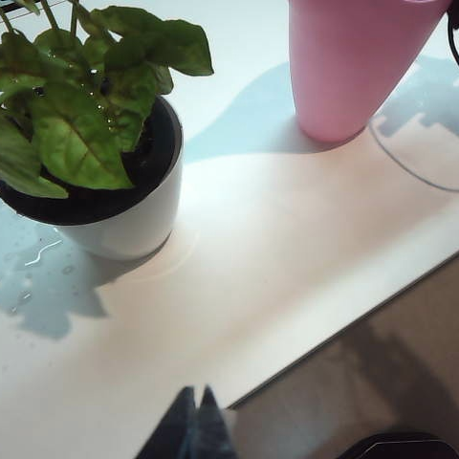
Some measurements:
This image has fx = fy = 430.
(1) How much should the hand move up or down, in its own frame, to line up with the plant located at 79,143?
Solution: up 6 mm
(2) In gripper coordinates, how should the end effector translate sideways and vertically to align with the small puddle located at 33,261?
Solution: left 190 mm, down 148 mm
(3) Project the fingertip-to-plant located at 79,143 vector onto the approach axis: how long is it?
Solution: ~165 mm
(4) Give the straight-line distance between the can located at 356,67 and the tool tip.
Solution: ~350 mm
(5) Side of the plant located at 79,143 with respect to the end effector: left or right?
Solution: left
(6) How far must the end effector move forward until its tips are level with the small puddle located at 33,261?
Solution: ~284 mm
